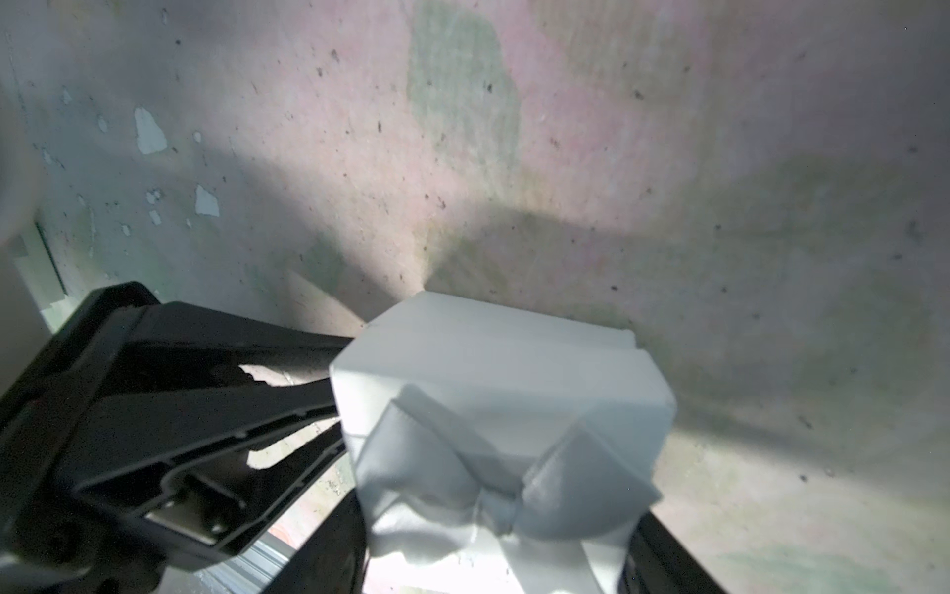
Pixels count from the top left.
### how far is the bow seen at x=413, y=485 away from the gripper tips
Looks like 3.2 centimetres.

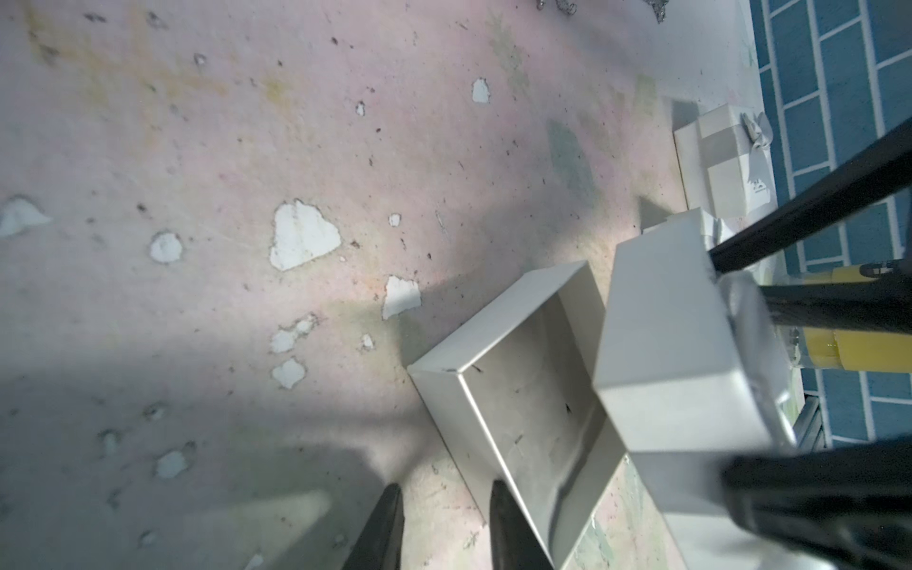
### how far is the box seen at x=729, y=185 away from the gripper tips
Looks like 28.1 centimetres.

